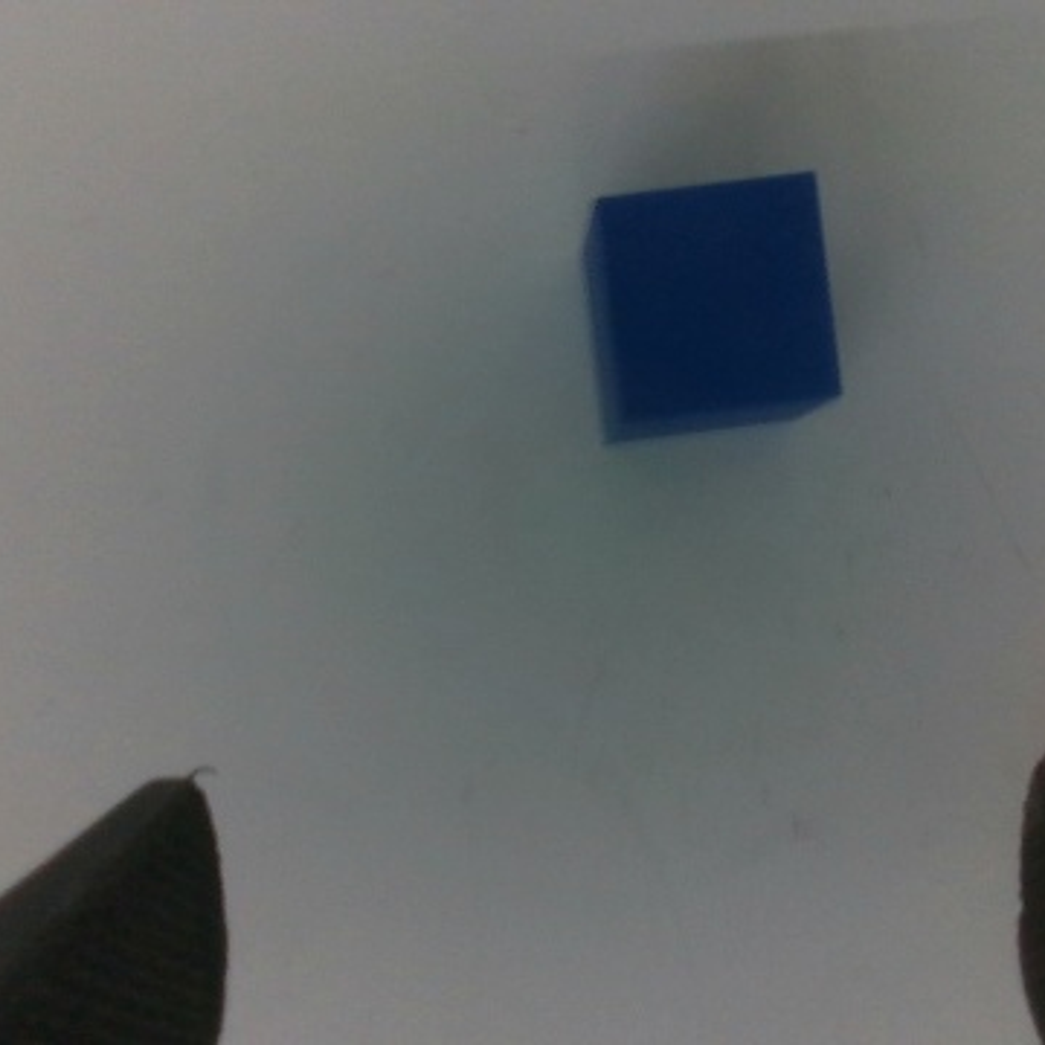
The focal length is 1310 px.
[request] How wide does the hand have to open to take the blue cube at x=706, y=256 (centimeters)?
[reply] 5.2 cm
